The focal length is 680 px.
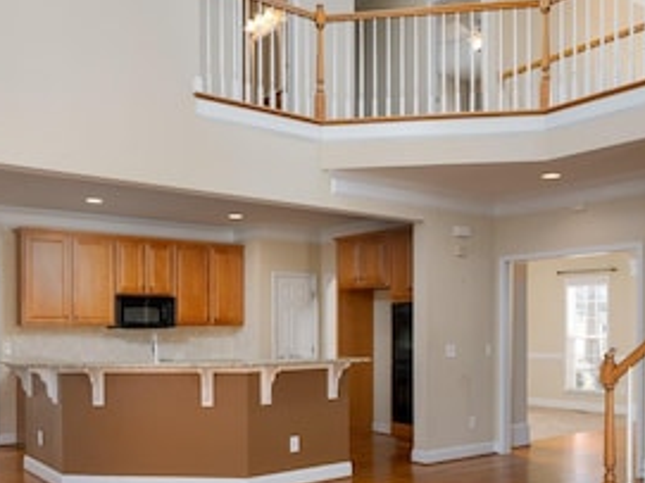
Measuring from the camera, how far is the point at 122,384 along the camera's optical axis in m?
5.38

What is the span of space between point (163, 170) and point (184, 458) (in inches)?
87.6

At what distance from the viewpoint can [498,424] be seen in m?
7.09

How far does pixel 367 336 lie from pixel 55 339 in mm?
3722

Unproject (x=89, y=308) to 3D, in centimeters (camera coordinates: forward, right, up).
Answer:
(779, -262, -79)

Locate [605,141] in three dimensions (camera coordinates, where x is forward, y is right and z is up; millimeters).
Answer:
(5101, 2089, 707)

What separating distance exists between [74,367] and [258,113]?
2492 millimetres

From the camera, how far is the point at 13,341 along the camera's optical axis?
758 cm

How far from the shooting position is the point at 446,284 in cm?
695

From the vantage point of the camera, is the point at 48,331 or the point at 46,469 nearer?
the point at 46,469

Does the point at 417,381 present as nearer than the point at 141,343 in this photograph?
Yes

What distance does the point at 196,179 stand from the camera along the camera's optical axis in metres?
5.30

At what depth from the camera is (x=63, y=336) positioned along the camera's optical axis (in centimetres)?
797

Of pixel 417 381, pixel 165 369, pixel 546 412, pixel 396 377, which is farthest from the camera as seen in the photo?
pixel 546 412

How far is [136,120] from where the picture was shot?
5.06 meters

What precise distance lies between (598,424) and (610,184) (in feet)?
13.5

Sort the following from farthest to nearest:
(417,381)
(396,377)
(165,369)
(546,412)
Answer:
(546,412), (396,377), (417,381), (165,369)

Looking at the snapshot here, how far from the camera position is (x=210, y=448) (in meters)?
5.27

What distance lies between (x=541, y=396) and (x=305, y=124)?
7346mm

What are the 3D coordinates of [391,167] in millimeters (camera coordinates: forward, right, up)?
(5951, 598, 593)

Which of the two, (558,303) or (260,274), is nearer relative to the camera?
(260,274)

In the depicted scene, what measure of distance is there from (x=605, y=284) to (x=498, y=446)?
15.7 feet

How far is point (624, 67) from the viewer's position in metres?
6.54
